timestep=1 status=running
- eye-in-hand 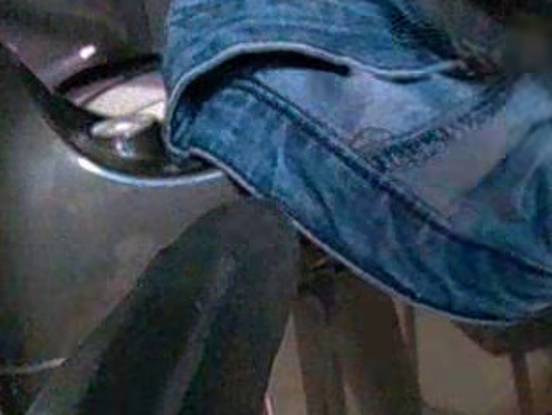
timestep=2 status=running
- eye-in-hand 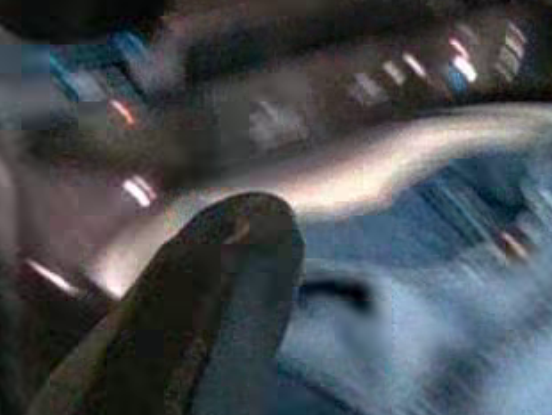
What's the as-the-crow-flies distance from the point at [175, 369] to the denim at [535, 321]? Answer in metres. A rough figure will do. 0.19
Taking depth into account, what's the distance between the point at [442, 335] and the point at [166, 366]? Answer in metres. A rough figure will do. 0.18
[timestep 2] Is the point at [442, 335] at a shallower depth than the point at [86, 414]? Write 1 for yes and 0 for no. 0
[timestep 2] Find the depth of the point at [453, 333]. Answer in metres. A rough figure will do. 0.24
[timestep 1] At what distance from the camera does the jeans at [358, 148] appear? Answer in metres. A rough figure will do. 0.25
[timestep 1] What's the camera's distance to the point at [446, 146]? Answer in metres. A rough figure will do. 0.25
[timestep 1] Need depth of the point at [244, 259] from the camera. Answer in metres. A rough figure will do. 0.08
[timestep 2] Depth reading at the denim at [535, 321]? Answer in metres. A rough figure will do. 0.23
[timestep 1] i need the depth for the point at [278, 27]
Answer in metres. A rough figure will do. 0.27
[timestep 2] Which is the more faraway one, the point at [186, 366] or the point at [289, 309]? point at [289, 309]
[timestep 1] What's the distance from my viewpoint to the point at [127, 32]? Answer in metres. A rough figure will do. 0.57
